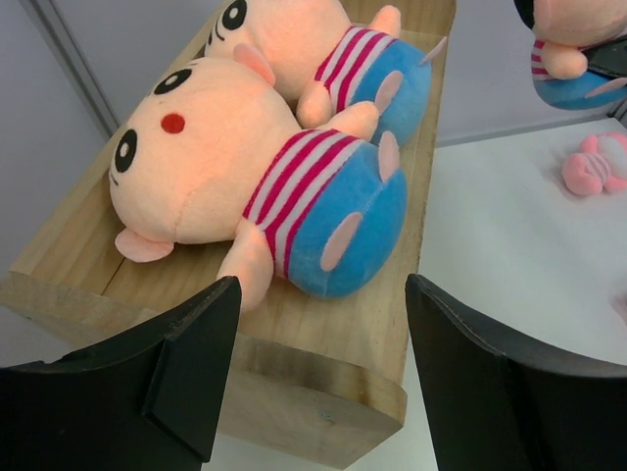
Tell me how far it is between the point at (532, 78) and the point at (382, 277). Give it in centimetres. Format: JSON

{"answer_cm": 26.6}

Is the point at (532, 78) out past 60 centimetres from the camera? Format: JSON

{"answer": false}

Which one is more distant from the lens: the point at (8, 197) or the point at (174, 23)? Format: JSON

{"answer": "point at (174, 23)"}

